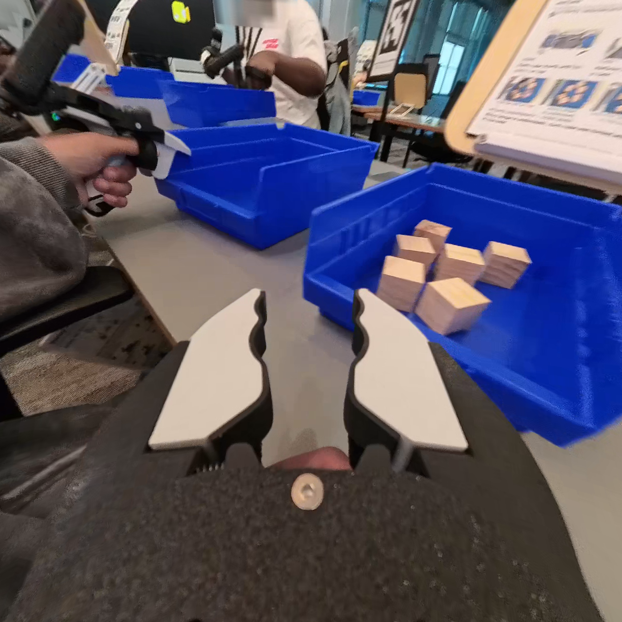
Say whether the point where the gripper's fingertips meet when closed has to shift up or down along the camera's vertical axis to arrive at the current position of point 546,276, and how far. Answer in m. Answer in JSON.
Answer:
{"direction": "up", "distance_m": 0.035}

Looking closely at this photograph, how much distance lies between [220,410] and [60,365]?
1309 mm

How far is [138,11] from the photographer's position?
2.552 metres

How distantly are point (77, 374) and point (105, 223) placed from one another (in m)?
0.904

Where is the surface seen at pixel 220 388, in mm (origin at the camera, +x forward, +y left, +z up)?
(74, 26, -22)

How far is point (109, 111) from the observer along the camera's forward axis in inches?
11.24

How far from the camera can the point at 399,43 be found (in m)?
0.965

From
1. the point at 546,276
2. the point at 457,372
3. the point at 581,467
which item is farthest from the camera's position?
the point at 546,276

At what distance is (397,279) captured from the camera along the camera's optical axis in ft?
0.835

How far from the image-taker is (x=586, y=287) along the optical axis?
0.237 metres

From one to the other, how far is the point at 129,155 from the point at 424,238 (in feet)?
1.247

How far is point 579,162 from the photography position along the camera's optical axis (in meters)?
0.313

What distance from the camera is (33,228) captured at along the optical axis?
0.235m

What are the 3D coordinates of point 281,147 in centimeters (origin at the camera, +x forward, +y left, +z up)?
(52.0, 5.8, 32.5)

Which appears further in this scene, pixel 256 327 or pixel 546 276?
pixel 546 276

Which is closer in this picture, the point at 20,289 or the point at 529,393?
the point at 529,393

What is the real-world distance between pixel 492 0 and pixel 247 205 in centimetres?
766.9

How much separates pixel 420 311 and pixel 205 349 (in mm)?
233

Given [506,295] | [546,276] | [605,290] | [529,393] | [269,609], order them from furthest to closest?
[546,276]
[506,295]
[605,290]
[529,393]
[269,609]

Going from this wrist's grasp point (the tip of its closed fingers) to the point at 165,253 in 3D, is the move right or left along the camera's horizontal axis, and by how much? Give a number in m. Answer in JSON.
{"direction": "left", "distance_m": 0.179}

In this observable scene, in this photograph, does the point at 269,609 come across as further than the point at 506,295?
No

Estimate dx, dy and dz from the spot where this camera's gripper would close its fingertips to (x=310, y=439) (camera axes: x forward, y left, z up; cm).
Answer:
(2.9, -0.1, -9.5)

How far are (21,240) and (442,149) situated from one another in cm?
309.7

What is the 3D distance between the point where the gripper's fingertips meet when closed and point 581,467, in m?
0.217

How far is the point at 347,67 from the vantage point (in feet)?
3.883

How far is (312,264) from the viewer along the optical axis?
223 millimetres

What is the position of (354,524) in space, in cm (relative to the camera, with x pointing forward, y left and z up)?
(4.5, -0.8, -3.7)
